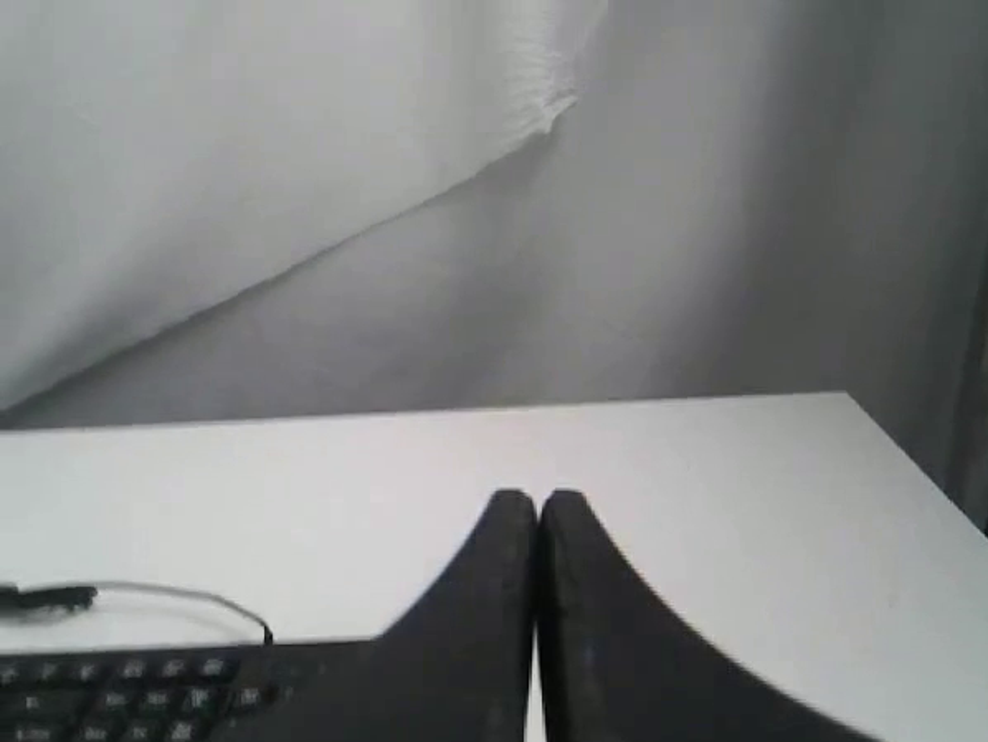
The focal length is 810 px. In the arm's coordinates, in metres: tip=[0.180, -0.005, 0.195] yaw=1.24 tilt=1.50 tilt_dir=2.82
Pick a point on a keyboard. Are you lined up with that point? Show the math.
Keyboard: pixel (93, 722)
Where the gripper would land, going straight down: below the picture
Error right in the picture ≈ -0.205 m
Error up in the picture ≈ 0.176 m
Picture right, in the arm's axes = (cos(yaw), sin(yaw)) = (cos(1.24), sin(1.24)) = (0.325, 0.946)
Picture up, in the arm's axes = (-sin(yaw), cos(yaw)) = (-0.946, 0.325)
Move = error right × picture right + error up × picture up = -0.205 × (0.325, 0.946) + 0.176 × (-0.946, 0.325) = (-0.233, -0.137) m
Target = tip + move = (0.180, -0.005) + (-0.233, -0.137) = (-0.053, -0.142) m
Length of the move = √((-0.233)² + (-0.137)²) = 0.270 m
Lined up (within 0.02 m)? 0.270 ≥ 0.02, so no
